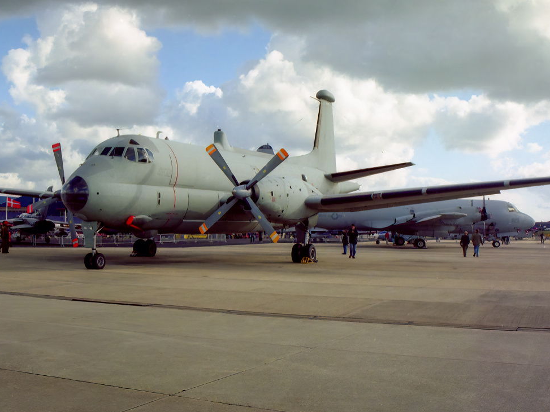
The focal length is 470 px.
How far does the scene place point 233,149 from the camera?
22167mm

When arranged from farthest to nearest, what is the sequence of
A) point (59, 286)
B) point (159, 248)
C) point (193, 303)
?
point (159, 248)
point (59, 286)
point (193, 303)

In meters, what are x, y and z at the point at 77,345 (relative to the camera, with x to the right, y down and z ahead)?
(-2.40, 1.70, 5.80)

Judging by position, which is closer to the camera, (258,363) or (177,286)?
(258,363)

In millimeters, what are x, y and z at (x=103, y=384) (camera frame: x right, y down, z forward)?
(-1568, 1629, 4356)

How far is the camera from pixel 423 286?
465 inches

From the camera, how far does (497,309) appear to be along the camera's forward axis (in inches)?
337

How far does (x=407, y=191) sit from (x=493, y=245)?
27.1m

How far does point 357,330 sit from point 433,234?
3546 centimetres

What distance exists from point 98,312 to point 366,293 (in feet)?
18.8

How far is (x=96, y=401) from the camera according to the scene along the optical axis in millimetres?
3898

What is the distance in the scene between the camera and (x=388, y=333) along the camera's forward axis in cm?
664

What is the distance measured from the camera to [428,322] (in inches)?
294

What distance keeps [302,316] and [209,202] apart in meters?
11.8

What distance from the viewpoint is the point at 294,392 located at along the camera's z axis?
4125mm

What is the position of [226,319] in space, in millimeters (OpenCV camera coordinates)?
(-794, 1857, 7751)

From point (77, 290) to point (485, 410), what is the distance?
9579 millimetres

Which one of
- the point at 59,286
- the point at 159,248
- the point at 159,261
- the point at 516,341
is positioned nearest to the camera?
the point at 516,341

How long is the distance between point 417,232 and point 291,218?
24551 millimetres

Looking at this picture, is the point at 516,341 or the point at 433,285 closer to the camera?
the point at 516,341

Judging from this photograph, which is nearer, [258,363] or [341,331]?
[258,363]

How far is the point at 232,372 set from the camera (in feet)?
15.5

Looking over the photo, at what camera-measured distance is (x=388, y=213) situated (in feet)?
140
